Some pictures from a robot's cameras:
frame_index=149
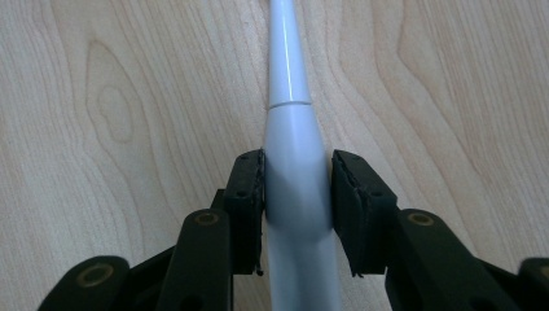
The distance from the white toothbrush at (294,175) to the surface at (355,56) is 63 millimetres.
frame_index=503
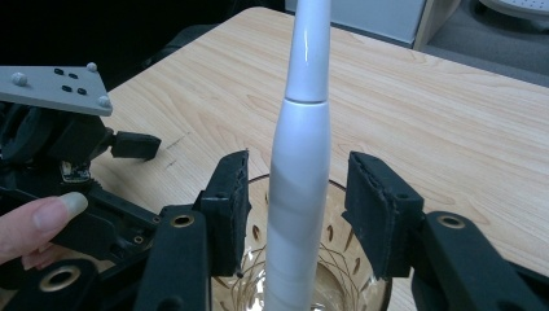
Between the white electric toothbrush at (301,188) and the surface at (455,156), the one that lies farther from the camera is the surface at (455,156).
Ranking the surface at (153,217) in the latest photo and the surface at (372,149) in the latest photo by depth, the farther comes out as the surface at (372,149) in the latest photo.
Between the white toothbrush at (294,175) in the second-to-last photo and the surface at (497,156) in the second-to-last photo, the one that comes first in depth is the white toothbrush at (294,175) in the second-to-last photo.
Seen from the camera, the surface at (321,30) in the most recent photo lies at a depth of 77 millimetres.
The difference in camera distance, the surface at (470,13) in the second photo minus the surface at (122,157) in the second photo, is 1178 millimetres.
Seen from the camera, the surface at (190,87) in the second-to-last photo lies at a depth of 116 millimetres.
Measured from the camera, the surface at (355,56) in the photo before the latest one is 117 millimetres away.
